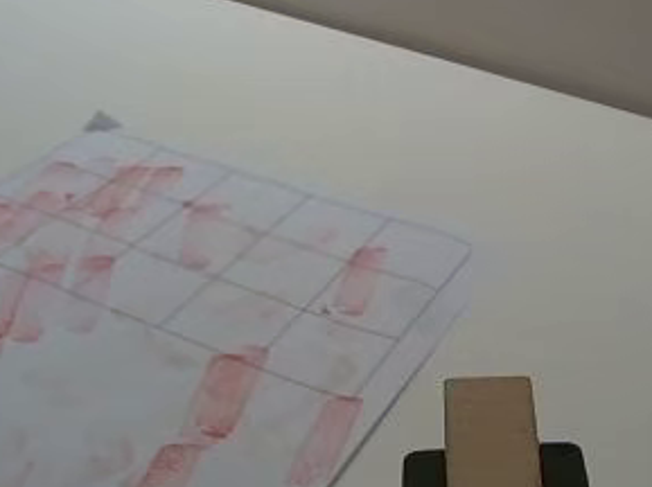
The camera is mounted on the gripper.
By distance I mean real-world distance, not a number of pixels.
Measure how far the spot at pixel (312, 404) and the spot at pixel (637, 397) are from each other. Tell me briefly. Around 0.107 metres, point to point.
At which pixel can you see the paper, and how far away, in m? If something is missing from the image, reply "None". (134, 359), 0.306 metres
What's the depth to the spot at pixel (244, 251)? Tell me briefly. It's 0.352 metres away.
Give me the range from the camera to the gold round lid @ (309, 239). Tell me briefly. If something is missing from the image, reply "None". None
